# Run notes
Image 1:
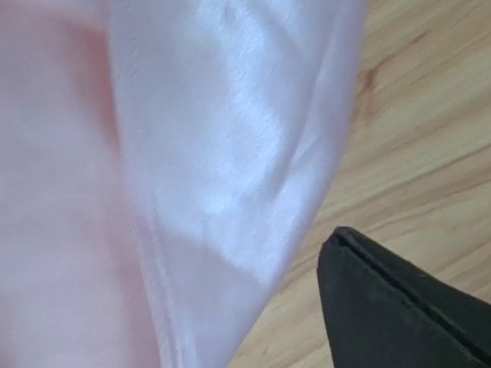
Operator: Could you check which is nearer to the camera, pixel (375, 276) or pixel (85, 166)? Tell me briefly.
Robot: Pixel (375, 276).
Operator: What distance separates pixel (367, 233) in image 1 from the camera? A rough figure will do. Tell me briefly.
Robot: Close to 27 cm.
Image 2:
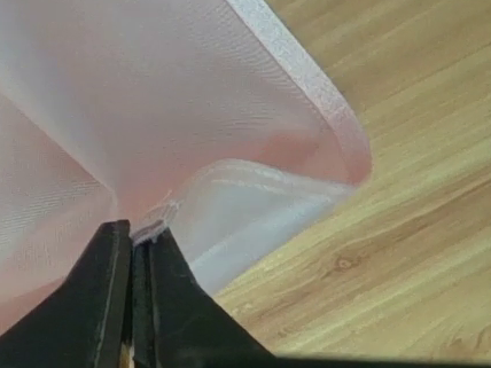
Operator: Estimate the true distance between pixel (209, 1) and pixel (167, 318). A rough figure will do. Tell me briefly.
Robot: Approximately 12 cm.
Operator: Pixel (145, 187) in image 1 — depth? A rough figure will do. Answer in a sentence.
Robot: I'd estimate 22 cm.
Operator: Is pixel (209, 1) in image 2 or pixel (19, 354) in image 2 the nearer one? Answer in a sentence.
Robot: Pixel (19, 354) in image 2 is closest.
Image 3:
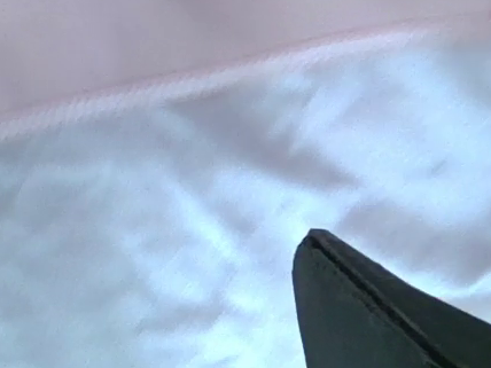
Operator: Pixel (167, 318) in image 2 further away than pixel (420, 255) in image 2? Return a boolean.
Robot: false
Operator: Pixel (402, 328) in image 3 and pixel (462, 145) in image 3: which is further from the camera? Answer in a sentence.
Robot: My answer is pixel (462, 145) in image 3.
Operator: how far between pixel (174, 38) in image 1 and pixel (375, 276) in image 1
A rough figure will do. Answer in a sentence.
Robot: It's about 11 cm.
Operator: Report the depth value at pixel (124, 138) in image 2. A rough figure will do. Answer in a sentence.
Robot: That's 20 cm.
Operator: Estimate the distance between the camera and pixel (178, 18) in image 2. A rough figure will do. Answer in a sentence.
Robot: It's roughly 19 cm from the lens.
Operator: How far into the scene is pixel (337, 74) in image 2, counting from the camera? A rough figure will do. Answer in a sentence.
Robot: I'd estimate 22 cm.
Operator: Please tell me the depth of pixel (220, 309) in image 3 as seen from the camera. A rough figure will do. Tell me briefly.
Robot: 25 cm, roughly.
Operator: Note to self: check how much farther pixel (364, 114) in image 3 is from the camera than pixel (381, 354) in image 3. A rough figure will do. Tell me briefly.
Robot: Roughly 14 cm farther from the camera.
